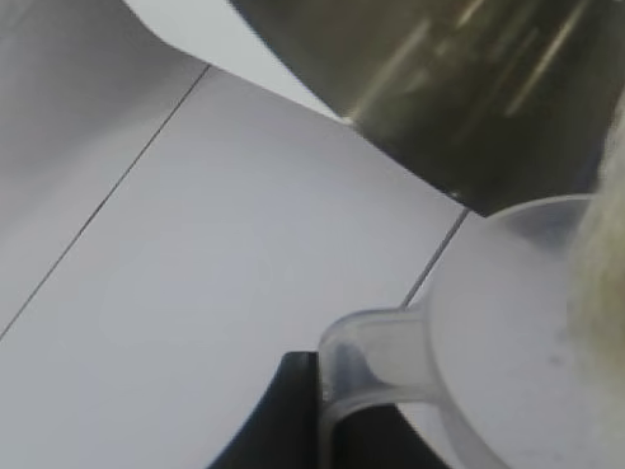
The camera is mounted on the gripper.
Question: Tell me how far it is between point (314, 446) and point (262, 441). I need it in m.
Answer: Straight line: 0.018 m.

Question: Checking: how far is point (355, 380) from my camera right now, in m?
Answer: It's 0.105 m away.

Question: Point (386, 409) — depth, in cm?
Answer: Its depth is about 9.6 cm.

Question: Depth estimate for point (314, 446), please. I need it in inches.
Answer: About 4.0 in from the camera.

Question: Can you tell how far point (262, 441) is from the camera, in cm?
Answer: The depth is 8.7 cm.

